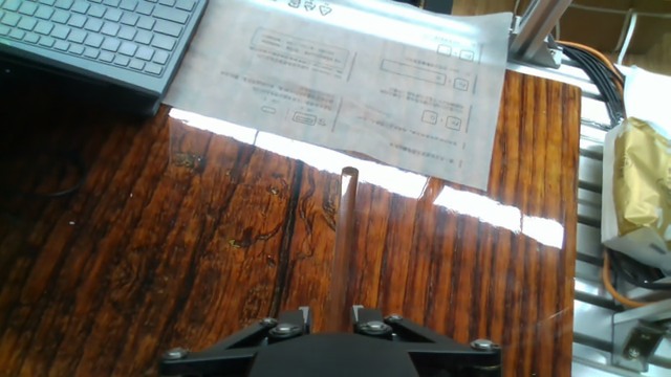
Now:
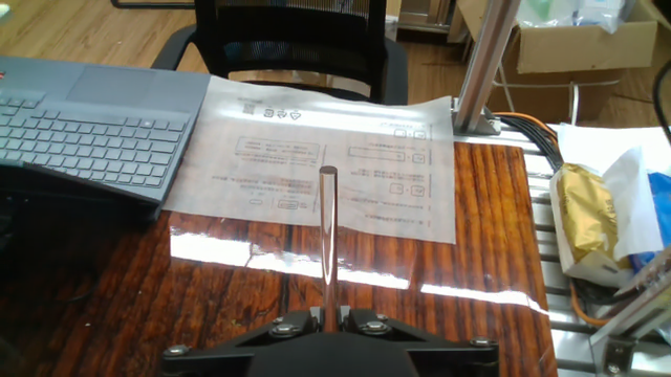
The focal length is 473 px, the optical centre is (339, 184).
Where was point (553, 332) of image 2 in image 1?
[575, 303]
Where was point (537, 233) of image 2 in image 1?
[579, 190]
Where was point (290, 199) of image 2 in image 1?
[308, 112]
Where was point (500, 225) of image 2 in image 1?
[540, 176]
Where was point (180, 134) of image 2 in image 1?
[189, 15]
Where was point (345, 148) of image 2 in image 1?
[378, 59]
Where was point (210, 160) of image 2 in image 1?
[221, 52]
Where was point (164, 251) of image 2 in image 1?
[161, 152]
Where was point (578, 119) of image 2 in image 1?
[626, 53]
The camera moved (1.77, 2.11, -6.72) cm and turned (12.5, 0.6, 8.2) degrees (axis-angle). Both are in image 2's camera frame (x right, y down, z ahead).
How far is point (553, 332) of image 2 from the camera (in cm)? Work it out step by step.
Same point in image 1: (575, 303)
Lens distortion: small
Without the rotation = (575, 303) rotated by (-12.5, -0.6, -8.2) degrees = (610, 381)
Disparity in x = 610 - 553 = 57 px
Pixels from centre = 610 - 339 = 271 px
Depth = (focal length * move right - pixels from centre * move ahead) / disparity = (473 * 1.77 - 271 * (-6.72)) / 57 = (837.21 - (-1821.12)) / 57 = 2658.33 / 57 = 46.6 cm
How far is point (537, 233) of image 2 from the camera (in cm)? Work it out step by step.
Same point in image 1: (579, 190)
Lens distortion: small
Without the rotation = (579, 190) rotated by (-12.5, -0.6, -8.2) degrees = (583, 259)
Disparity in x = 583 - 537 = 46 px
Pixels from centre = 583 - 339 = 244 px
Depth = (focal length * move right - pixels from centre * move ahead) / disparity = (473 * 1.77 - 244 * (-6.72)) / 46 = (837.21 - (-1639.68)) / 46 = 2476.89 / 46 = 53.8 cm
